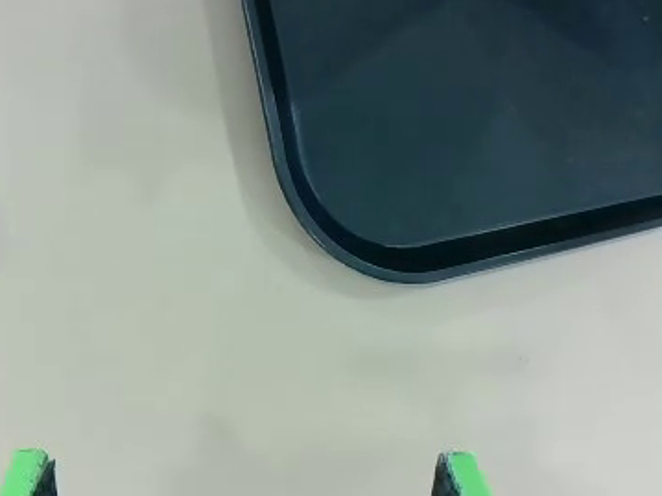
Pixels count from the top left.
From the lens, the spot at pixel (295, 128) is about 266 mm away.
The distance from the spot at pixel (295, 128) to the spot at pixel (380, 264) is 65 mm.
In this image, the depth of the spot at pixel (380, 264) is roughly 271 mm.
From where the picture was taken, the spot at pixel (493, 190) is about 295 mm away.
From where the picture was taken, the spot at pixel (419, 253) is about 283 mm away.
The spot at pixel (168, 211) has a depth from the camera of 257 mm.
